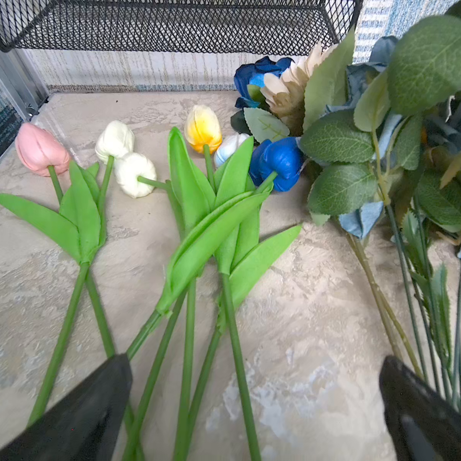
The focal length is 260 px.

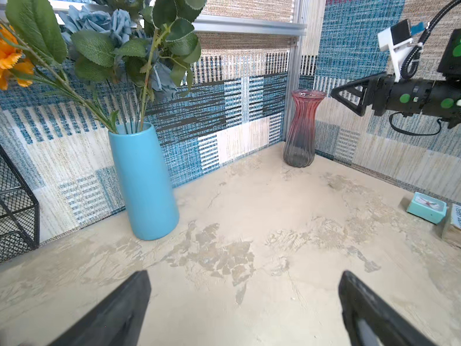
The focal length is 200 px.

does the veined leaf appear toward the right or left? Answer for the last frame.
Left.
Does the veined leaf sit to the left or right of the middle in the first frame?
Right.
